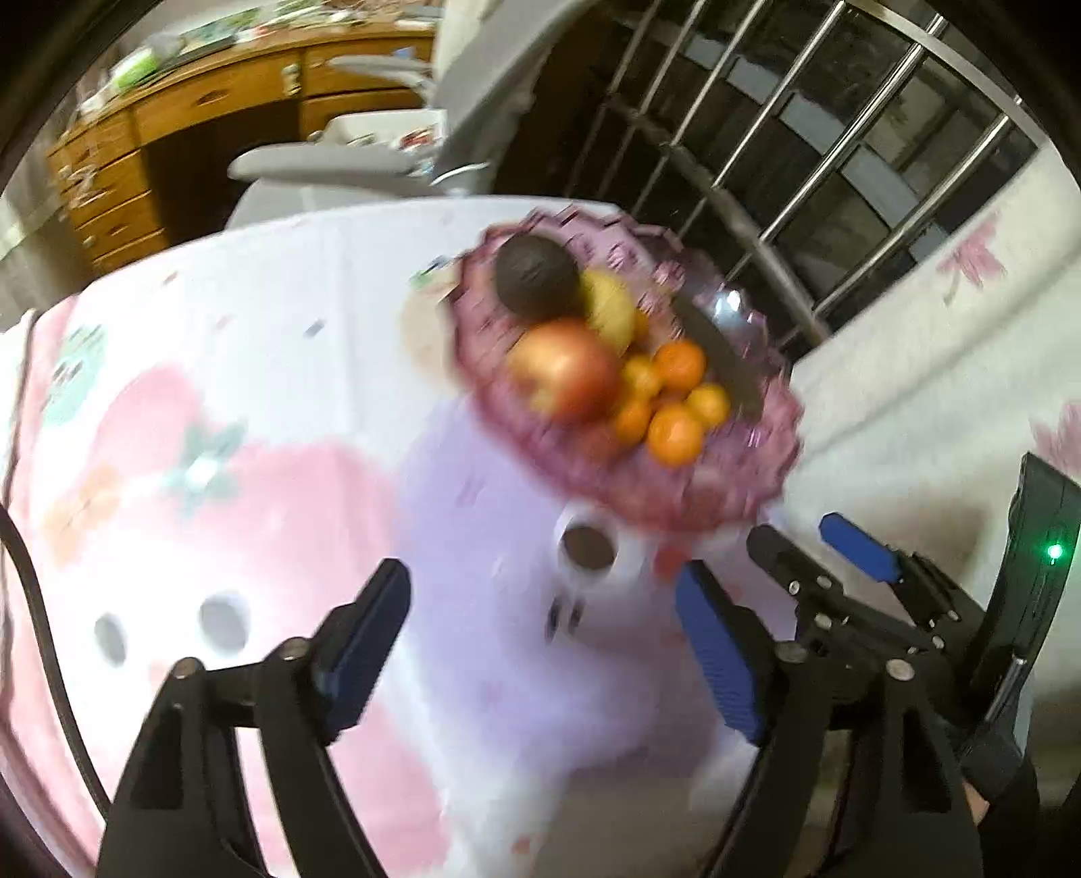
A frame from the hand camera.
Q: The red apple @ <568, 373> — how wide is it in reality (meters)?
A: It measures about 0.055m.
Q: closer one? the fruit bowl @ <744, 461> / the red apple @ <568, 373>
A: Looks like the red apple.
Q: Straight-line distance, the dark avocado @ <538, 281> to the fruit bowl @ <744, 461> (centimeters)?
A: Looks like 18.6cm.
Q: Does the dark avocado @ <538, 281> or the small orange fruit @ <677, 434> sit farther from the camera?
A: I think the small orange fruit.
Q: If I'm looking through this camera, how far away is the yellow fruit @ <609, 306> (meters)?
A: 0.256m from the camera.
